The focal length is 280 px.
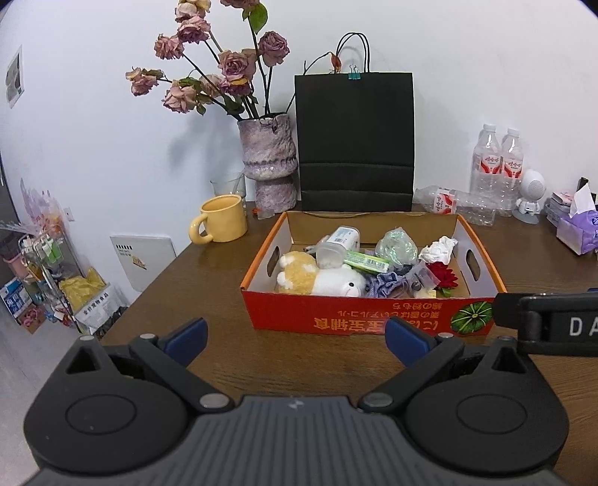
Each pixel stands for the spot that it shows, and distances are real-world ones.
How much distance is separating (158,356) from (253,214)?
65.4cm

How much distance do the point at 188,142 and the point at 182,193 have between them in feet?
0.599

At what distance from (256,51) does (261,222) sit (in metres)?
0.390

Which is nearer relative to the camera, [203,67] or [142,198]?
[203,67]

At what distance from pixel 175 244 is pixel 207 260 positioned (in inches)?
22.19

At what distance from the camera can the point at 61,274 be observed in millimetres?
1325

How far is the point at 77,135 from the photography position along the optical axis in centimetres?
87.4

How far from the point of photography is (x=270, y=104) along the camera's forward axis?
65.3 centimetres

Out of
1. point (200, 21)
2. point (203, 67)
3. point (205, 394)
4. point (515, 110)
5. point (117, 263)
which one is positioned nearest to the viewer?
point (205, 394)

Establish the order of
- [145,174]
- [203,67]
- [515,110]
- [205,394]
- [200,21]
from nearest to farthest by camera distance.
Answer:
[205,394] → [200,21] → [515,110] → [203,67] → [145,174]

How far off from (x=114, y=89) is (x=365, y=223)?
3.214ft

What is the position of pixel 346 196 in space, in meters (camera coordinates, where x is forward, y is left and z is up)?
(0.610, -0.110, 0.120)

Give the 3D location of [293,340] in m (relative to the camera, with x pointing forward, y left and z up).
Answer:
(0.348, 0.004, -0.115)

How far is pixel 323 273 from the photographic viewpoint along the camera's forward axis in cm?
37.8

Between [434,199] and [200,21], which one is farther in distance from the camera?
[434,199]

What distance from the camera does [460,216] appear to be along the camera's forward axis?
0.435 meters

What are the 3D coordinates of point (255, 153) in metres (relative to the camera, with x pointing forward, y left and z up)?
(0.609, 0.096, 0.222)

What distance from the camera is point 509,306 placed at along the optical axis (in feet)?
0.290

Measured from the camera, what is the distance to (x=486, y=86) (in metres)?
0.469

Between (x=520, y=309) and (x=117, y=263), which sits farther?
(x=117, y=263)

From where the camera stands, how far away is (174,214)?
93.9 cm

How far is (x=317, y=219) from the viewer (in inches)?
20.09

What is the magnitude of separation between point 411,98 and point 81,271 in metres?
1.934
